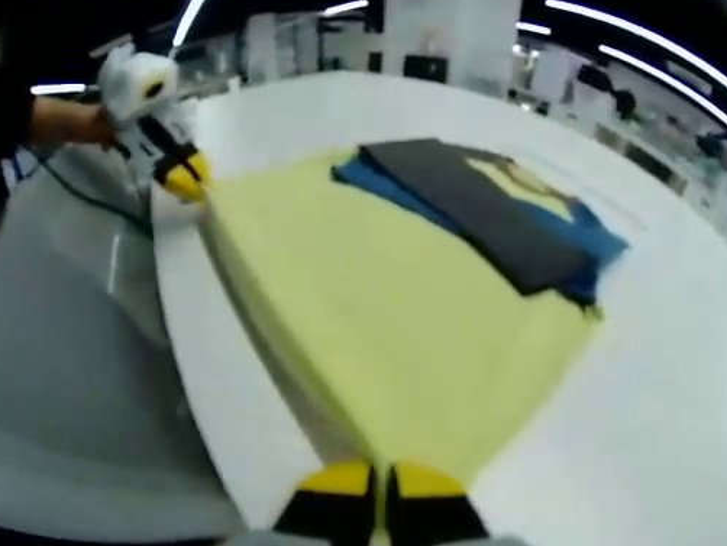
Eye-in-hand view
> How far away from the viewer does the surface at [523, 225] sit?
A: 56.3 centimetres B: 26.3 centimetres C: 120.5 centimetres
B: 26.3 centimetres
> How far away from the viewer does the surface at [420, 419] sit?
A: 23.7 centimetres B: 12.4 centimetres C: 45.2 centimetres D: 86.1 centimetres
B: 12.4 centimetres
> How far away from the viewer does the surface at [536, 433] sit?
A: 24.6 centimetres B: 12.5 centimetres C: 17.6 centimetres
B: 12.5 centimetres
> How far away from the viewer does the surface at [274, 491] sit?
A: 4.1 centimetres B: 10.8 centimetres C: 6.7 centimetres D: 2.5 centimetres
B: 10.8 centimetres
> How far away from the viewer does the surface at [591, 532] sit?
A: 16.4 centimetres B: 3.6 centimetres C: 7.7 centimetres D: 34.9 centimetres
C: 7.7 centimetres
